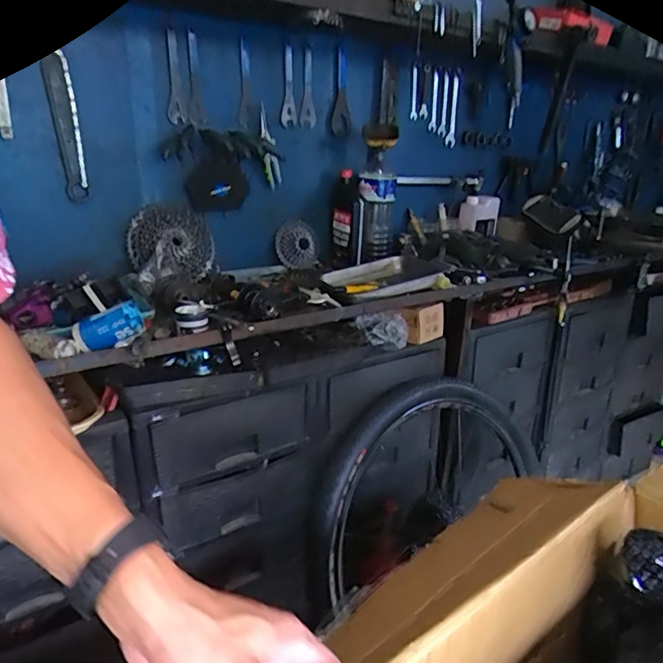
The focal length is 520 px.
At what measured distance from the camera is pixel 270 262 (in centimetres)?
138.5

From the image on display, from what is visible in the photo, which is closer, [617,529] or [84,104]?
[617,529]

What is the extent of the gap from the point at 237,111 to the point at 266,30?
0.586 feet

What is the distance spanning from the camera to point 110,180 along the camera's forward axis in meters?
1.092

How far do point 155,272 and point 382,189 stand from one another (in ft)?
2.037

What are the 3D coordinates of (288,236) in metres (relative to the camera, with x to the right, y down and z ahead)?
(-0.113, -0.252, 1.375)

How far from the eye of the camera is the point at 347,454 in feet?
3.634

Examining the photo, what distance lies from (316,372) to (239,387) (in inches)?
7.22

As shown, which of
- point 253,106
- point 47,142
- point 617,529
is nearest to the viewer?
point 617,529

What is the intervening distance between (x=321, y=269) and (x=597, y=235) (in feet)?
3.070

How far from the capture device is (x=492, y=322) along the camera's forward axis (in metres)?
1.367

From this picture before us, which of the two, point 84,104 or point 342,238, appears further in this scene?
point 342,238

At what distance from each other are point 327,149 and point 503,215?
857 mm

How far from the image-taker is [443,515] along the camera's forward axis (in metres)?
1.200

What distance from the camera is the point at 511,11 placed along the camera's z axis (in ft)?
3.805

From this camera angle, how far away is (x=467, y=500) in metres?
1.665

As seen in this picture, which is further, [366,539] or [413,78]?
[413,78]

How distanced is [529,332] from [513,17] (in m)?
0.829

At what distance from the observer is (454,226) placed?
156.7 centimetres

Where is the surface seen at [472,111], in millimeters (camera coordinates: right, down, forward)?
(412, -643, 1514)

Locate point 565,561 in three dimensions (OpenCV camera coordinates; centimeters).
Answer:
(28.9, 28.4, 64.1)

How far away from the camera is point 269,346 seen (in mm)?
1098

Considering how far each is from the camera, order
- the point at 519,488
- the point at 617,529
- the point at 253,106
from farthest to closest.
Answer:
the point at 253,106 > the point at 519,488 > the point at 617,529
